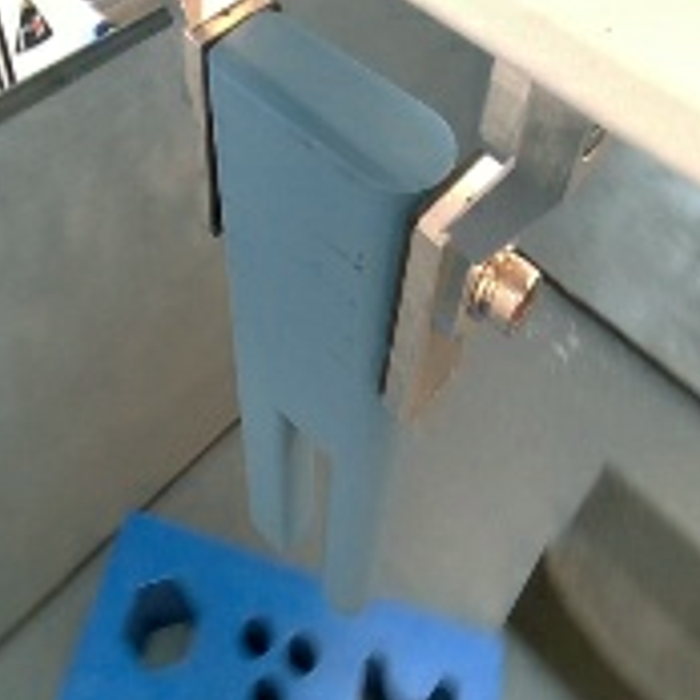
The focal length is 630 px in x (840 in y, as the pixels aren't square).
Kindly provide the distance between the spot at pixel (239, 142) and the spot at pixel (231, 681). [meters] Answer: 0.255 meters
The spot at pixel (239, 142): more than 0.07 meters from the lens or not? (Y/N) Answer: Y
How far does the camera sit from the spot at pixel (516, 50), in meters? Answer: 0.082 meters
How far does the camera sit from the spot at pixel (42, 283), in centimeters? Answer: 38.4 centimeters
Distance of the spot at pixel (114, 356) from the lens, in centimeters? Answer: 41.1 centimeters
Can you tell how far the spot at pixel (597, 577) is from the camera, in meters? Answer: 0.432 meters
